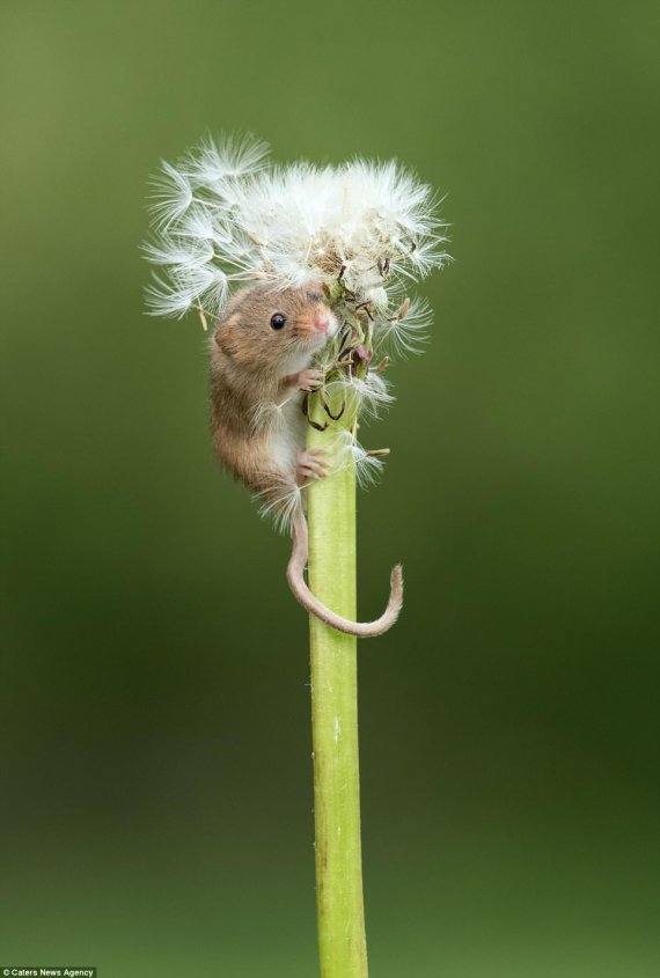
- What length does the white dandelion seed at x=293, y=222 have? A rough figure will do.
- 5 cm
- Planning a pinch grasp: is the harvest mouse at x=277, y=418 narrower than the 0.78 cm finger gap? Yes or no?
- no
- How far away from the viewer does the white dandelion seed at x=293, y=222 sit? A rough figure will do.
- 29 cm
